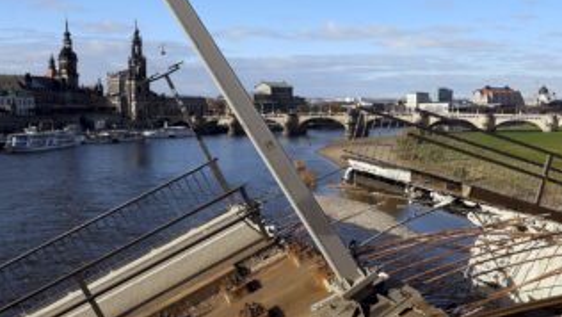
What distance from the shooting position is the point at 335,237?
7.62 meters

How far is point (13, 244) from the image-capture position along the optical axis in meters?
41.5

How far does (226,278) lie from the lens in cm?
1186

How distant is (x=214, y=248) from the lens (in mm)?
12644

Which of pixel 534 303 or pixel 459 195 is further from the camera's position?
pixel 459 195

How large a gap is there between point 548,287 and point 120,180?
224ft

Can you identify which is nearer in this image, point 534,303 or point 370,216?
point 534,303

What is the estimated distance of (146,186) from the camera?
70.1 m

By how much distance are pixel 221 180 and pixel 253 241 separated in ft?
5.50

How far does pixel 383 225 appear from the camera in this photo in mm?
43730

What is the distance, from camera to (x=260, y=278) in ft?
38.1

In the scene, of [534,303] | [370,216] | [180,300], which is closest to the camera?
[534,303]

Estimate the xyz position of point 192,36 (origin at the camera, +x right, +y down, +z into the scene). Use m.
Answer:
(-1.07, -1.50, 7.53)

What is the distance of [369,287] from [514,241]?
21.9ft

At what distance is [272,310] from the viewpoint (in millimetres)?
10314

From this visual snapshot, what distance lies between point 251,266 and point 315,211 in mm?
5062

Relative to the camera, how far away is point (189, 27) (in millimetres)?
7500

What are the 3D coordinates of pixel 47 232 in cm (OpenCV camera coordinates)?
(-1676, 533, 4541)

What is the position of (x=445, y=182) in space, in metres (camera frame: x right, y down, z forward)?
(4.01, 0.59, 14.40)

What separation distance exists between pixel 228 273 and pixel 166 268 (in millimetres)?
1321

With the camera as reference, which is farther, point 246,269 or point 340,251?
point 246,269

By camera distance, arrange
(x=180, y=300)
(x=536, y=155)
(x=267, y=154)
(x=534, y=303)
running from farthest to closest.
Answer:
(x=536, y=155) > (x=180, y=300) > (x=267, y=154) > (x=534, y=303)

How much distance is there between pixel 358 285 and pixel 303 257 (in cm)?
421
